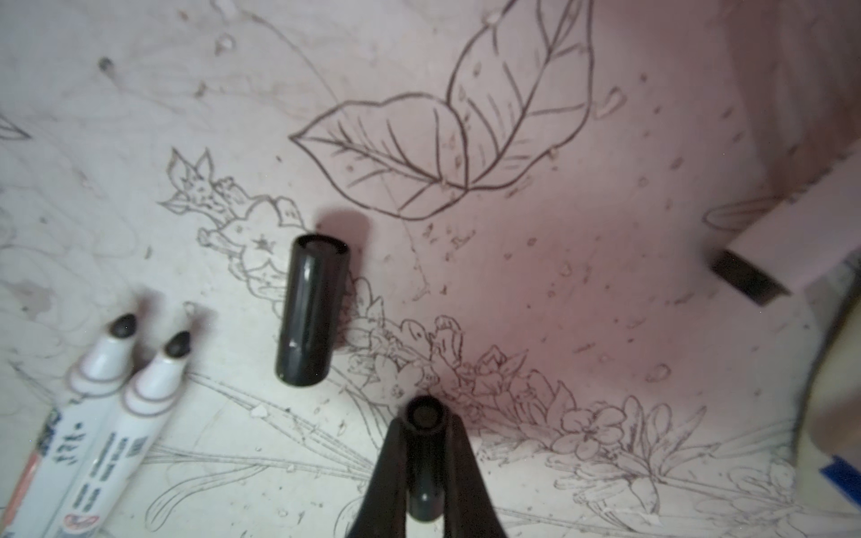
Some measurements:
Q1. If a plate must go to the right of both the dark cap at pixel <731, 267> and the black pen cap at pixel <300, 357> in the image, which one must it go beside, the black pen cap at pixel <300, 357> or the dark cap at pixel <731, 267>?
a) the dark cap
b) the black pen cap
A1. a

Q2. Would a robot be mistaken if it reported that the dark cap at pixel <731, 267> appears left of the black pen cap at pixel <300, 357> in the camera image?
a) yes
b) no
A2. a

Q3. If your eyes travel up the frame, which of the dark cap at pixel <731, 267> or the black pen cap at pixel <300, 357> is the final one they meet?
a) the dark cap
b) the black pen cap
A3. a

